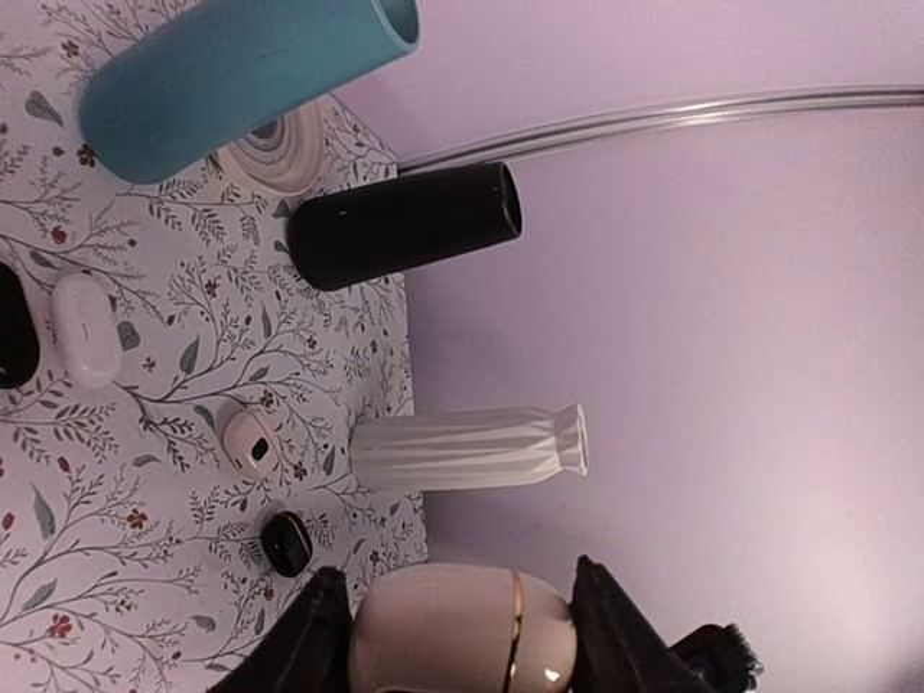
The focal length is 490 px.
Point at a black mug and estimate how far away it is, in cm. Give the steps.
Pixel: (351, 237)
Endpoints: (392, 180), (414, 266)
Apparent span = √((414 − 392)² + (266 − 180)²) = 89 px
Real span ≈ 8.1 cm
Distance from the camera = focal length × real span / apparent span = 490 × 8.1 / 89 = 44.6 cm
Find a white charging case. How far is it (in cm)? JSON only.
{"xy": [81, 314], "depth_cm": 21.7}
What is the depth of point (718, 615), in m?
0.544
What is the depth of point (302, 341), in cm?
45.7
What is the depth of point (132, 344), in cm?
27.3
